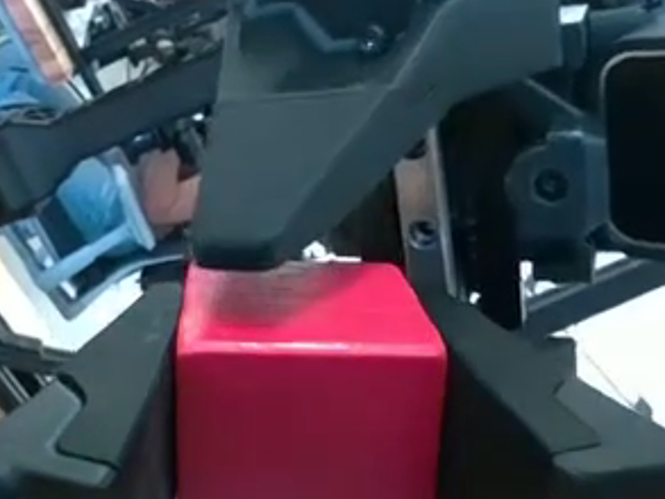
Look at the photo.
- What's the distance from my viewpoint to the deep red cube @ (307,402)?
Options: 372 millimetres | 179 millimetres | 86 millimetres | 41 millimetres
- 86 millimetres
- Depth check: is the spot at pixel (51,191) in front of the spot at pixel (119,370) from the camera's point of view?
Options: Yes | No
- No
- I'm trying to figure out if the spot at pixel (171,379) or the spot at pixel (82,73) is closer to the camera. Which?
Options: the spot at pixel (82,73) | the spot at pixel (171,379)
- the spot at pixel (171,379)
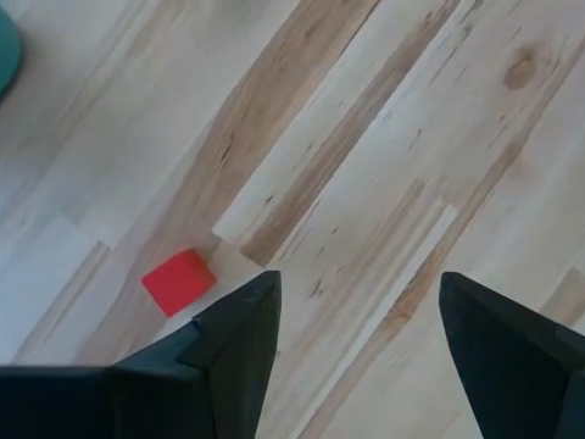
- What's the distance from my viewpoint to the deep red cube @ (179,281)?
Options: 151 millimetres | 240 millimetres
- 240 millimetres
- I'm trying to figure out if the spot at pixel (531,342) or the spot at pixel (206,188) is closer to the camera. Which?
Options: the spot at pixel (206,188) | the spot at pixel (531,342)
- the spot at pixel (531,342)
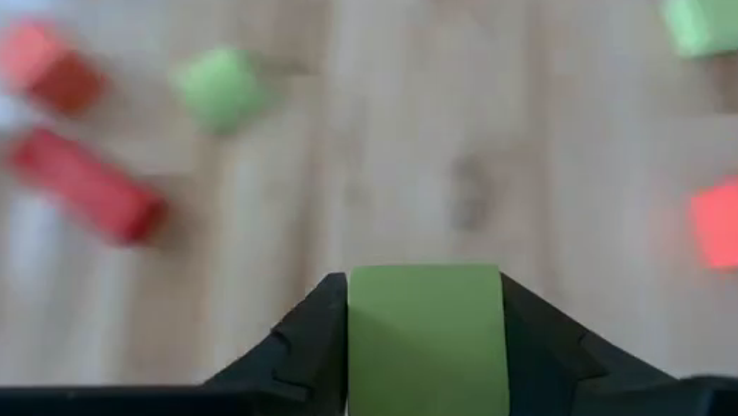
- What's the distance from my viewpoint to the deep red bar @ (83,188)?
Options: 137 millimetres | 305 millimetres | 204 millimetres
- 204 millimetres
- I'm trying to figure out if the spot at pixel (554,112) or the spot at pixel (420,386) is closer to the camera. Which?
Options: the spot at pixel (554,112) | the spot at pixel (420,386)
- the spot at pixel (420,386)
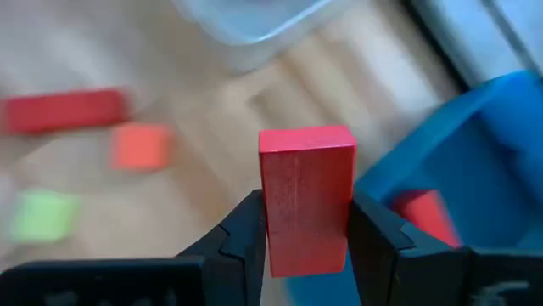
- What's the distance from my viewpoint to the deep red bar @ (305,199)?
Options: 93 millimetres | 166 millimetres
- 93 millimetres
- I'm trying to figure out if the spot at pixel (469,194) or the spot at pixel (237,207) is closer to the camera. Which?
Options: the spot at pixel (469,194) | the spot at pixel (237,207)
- the spot at pixel (237,207)
